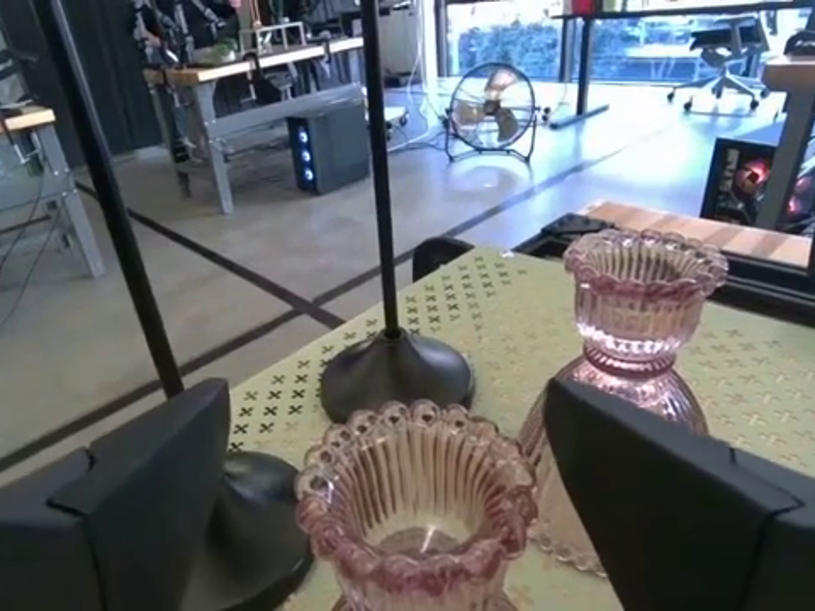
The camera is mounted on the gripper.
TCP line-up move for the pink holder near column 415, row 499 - 0.003 meters to the right; 0.011 meters down
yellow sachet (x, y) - not in view
